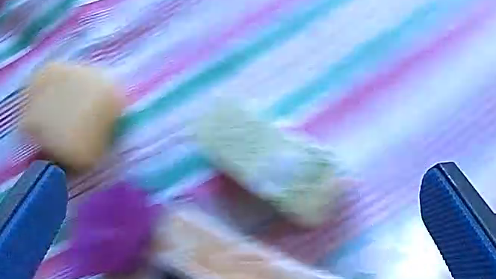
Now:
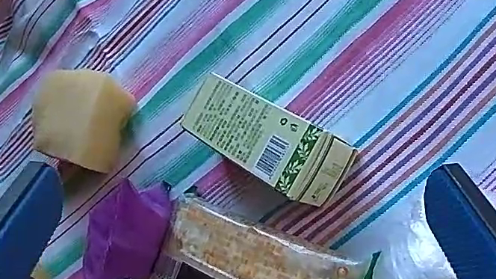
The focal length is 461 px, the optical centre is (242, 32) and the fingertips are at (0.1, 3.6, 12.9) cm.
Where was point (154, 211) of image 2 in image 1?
[143, 212]
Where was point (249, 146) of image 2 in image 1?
[245, 161]
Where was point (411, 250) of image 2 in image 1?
[401, 268]
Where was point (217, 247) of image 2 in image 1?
[205, 254]
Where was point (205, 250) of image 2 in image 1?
[193, 256]
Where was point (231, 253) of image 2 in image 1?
[219, 261]
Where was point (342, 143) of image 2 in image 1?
[338, 171]
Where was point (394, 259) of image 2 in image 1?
[383, 277]
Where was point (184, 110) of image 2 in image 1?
[185, 120]
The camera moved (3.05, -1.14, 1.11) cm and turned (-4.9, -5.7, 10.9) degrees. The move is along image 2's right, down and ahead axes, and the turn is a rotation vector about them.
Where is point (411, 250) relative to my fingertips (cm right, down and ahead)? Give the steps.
Same point in image 1: (401, 268)
Lens distortion: too large to triangulate
Estimated depth ≈ 12.4 cm
Right of the camera ≈ 5.2 cm
Down from the camera ≈ 6.7 cm
Offset = (right, down, depth) − fingertips = (5.2, 6.7, 12.4) − (0.1, 3.6, 12.9) = (5.1, 3.1, -0.5) cm
Between the fingers? no
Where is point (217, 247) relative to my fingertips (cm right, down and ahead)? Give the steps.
Same point in image 1: (205, 254)
Lens distortion: significant, but it mostly cancels in the depth
With the camera's turn undone = (205, 254) rotated by (4.9, 5.7, -10.9) degrees = (289, 206)
Disparity in x = 289 − 217 = 72 px
Pixels from centre = 289 − 242 = 47 px
Depth = (focal length × move right − pixels from centre × move ahead) / disparity = (461 × 3.05 − 47 × 1.11) / 72 = (1406.05 − 52.17) / 72 = 1353.88 / 72 = 18.8 cm
Right of the camera ≈ -1.1 cm
Down from the camera ≈ 9.5 cm
Offset = (right, down, depth) − fingertips = (-1.1, 9.5, 18.8) − (0.1, 3.6, 12.9) = (-1.2, 5.9, 5.9) cm
Between the fingers? no
